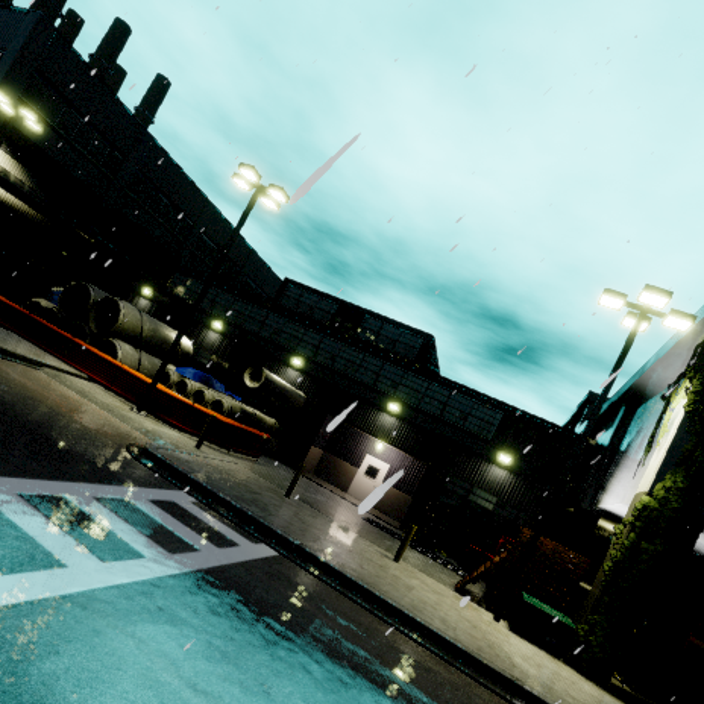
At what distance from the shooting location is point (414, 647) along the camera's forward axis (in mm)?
8431

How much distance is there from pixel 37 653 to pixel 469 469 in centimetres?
2115

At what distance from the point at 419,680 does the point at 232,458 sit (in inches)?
508

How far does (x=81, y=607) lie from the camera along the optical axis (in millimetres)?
4708

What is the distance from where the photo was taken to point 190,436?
18.9 meters

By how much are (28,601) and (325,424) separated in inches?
854

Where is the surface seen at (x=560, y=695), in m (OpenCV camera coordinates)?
(4.10, 6.82, 8.99)

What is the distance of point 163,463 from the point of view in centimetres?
1177

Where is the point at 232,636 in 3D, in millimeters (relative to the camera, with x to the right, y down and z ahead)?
(-1489, 3555, 5632)

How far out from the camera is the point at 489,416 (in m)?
23.7

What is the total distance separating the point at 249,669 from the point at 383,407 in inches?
796

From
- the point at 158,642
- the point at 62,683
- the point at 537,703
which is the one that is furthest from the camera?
the point at 537,703

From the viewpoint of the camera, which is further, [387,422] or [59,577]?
[387,422]

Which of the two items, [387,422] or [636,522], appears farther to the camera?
[387,422]

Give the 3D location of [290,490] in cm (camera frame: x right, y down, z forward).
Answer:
(-203, 461, 1536)

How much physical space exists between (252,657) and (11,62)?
32.2 meters

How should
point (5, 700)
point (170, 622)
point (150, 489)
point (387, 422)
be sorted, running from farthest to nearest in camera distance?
point (387, 422) > point (150, 489) > point (170, 622) > point (5, 700)

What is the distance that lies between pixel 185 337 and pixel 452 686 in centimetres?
2367

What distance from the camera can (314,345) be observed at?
27492 millimetres

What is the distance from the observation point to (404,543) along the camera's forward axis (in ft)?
45.6

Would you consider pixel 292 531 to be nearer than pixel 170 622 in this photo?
No

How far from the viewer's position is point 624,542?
484 inches

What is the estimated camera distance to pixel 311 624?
282 inches
